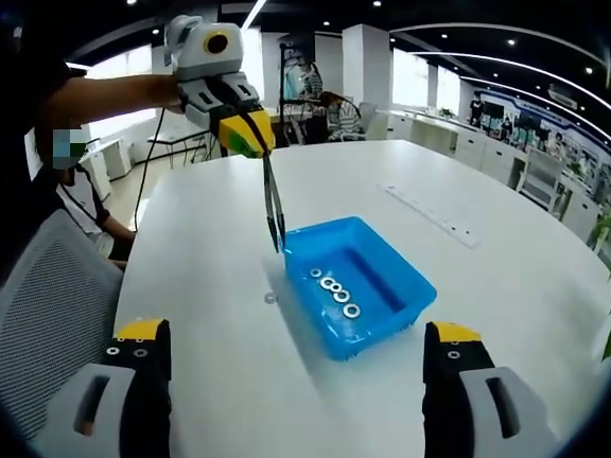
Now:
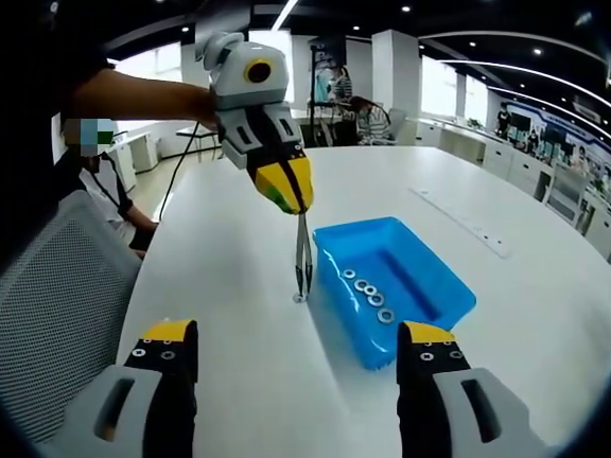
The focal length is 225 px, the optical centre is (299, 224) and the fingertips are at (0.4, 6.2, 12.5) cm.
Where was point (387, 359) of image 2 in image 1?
[354, 351]
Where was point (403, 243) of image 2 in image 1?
[367, 241]
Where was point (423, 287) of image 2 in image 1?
[388, 282]
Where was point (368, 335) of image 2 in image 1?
[334, 329]
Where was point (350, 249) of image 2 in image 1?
[316, 250]
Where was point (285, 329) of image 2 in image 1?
[258, 329]
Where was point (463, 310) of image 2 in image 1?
[424, 303]
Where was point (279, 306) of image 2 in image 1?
[252, 309]
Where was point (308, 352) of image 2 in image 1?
[281, 349]
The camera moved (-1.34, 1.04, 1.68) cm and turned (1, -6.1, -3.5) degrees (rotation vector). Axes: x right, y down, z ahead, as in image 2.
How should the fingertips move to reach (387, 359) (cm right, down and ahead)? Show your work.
In image 1: (354, 351)
Lens distortion: too large to triangulate
Estimated depth ~ 15.0 cm
Right of the camera ~ 7.3 cm
Down from the camera ~ 11.2 cm
Offset = (right, down, depth) - fingertips = (7.3, 11.2, 15.0) - (0.4, 6.2, 12.5) = (6.9, 5.0, 2.5) cm
Between the fingers? no
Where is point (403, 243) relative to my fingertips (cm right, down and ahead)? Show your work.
In image 1: (367, 241)
Lens distortion: too large to triangulate
Estimated depth ~ 26.8 cm
Right of the camera ~ 13.5 cm
Down from the camera ~ 2.5 cm
Offset = (right, down, depth) - fingertips = (13.5, 2.5, 26.8) - (0.4, 6.2, 12.5) = (13.1, -3.7, 14.3) cm
Between the fingers? no
